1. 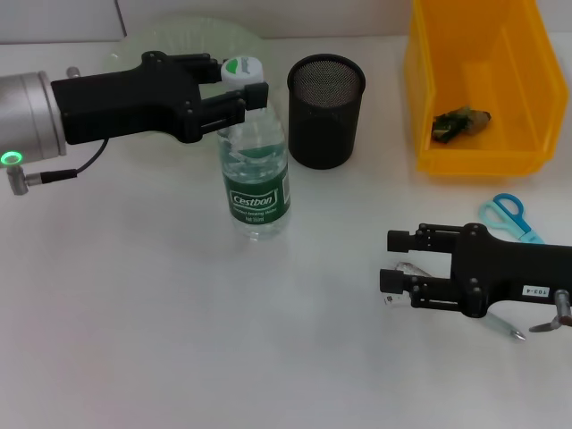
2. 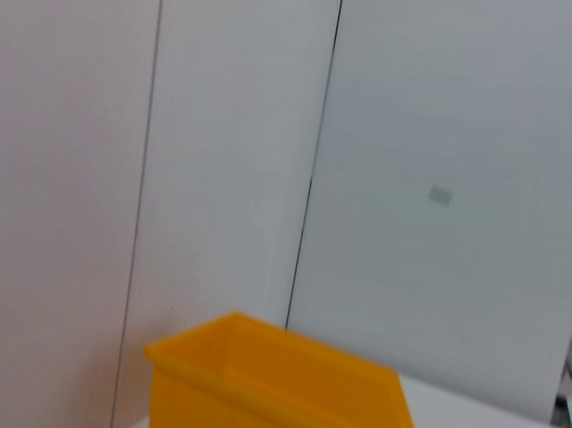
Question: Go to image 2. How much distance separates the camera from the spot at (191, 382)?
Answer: 0.437 m

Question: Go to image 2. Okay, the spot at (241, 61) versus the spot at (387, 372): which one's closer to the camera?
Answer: The spot at (387, 372)

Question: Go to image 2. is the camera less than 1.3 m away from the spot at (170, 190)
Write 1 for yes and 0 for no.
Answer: 1

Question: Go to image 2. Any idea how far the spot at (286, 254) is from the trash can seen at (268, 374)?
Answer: 0.305 m

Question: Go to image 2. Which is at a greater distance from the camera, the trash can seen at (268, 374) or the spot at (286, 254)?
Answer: The spot at (286, 254)

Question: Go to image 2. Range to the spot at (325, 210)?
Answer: 0.849 m

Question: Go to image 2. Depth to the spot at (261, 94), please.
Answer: 0.648 m

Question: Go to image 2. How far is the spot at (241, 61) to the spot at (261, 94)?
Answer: 0.063 m

